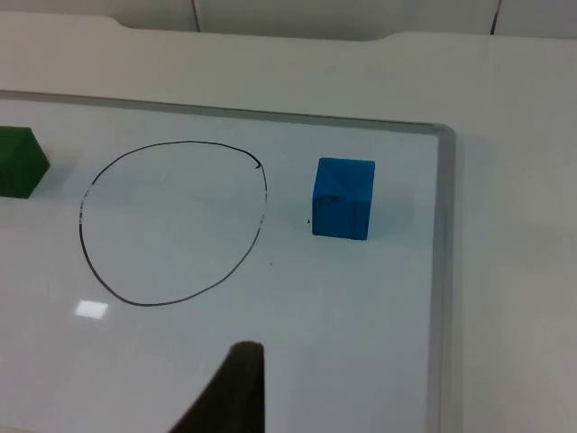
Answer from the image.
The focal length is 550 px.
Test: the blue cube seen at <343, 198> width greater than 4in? No.
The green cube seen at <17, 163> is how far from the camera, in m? The depth is 0.521m.
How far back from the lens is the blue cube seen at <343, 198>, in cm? I'd say 44.1cm.
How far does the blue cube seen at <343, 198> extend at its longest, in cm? I'd guess 6.9cm.
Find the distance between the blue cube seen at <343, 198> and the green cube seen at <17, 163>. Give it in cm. 31.1cm or so.
